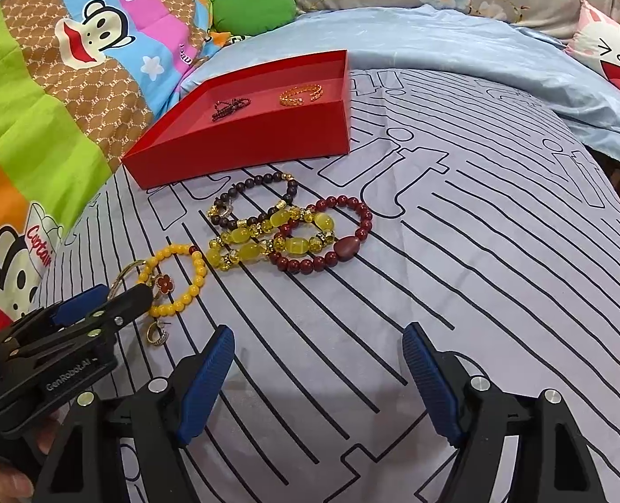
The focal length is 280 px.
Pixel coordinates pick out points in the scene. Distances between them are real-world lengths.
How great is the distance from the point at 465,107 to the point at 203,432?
378mm

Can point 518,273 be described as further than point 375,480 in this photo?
Yes

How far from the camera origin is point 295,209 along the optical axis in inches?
7.20

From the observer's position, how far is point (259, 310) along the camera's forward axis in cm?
15.4

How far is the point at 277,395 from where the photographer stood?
0.122 metres

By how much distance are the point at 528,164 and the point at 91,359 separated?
33.0cm

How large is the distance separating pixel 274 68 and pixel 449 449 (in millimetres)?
474

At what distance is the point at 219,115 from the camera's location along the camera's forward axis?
1.141 feet

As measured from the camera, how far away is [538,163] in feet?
0.576

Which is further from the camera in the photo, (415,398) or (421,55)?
(421,55)

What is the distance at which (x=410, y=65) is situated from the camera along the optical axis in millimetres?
346

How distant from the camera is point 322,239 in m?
0.169

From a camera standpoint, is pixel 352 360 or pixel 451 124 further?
pixel 451 124

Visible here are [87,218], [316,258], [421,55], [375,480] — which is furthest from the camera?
[421,55]

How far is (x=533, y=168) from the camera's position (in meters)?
0.173

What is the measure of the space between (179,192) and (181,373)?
21.2cm

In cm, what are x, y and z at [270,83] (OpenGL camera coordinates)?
(-6.4, 26.7, -37.7)

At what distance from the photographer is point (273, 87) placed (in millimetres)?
383

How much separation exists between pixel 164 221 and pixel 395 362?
0.718 ft

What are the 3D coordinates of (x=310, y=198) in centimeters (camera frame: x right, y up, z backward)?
(0.0, 3.9, -20.0)

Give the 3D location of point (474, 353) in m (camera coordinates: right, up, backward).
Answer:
(0.080, -0.049, -0.111)

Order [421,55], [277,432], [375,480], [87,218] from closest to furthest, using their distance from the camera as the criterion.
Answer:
1. [375,480]
2. [277,432]
3. [87,218]
4. [421,55]

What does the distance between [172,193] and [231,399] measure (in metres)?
0.208
